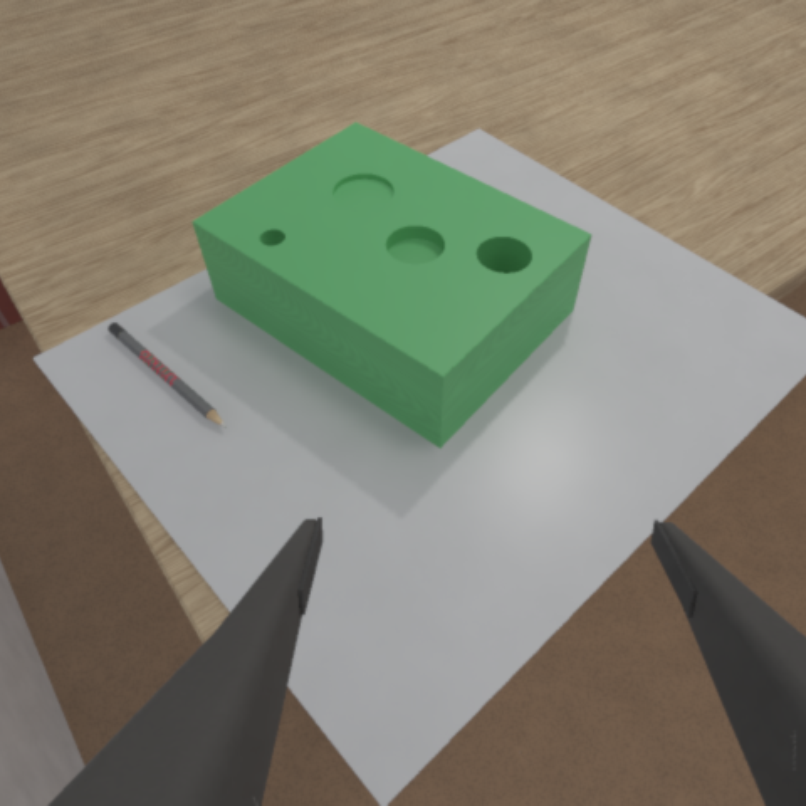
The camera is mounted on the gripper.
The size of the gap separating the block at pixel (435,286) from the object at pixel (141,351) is 65 millimetres.
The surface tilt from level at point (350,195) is 1 degree.
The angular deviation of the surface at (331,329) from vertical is 0 degrees.
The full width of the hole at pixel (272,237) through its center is 17 millimetres.
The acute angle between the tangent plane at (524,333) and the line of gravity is 0 degrees.
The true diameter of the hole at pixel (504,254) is 37 millimetres.
